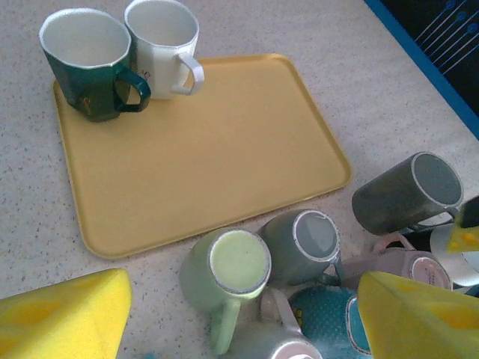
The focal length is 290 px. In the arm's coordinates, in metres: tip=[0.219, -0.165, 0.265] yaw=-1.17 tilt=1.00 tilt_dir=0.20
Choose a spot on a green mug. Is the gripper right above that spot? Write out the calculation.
Green mug: pixel (233, 270)
Spot straight below the gripper: (172, 318)
Gap right in the picture ≈ 0.037 m
Gap up in the picture ≈ 0.034 m
Picture right, in the arm's axes = (cos(yaw), sin(yaw)) = (cos(-1.17), sin(-1.17)) = (0.390, -0.921)
Picture up, in the arm's axes = (-sin(yaw), cos(yaw)) = (0.921, 0.390)
Move = gap right × picture right + gap up × picture up = 0.037 × (0.390, -0.921) + 0.034 × (0.921, 0.390) = (0.046, -0.021) m
Target = tip + move = (0.219, -0.165) + (0.046, -0.021) = (0.265, -0.186) m
Length of the move = √(0.046² + (-0.021)²) = 0.051 m
Lined up (within 0.02 m)? 0.051 ≥ 0.02, so no
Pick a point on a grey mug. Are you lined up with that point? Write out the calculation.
Grey mug: pixel (314, 239)
Spot straight below the gripper: (172, 318)
Gap right in the picture ≈ 0.118 m
Gap up in the picture ≈ 0.067 m
Picture right, in the arm's axes = (cos(yaw), sin(yaw)) = (cos(-1.17), sin(-1.17)) = (0.390, -0.921)
Picture up, in the arm's axes = (-sin(yaw), cos(yaw)) = (0.921, 0.390)
Move = gap right × picture right + gap up × picture up = 0.118 × (0.390, -0.921) + 0.067 × (0.921, 0.390) = (0.108, -0.083) m
Target = tip + move = (0.219, -0.165) + (0.108, -0.083) = (0.327, -0.248) m
Length of the move = √(0.108² + (-0.083)²) = 0.136 m
Lined up (within 0.02 m)? 0.136 ≥ 0.02, so no
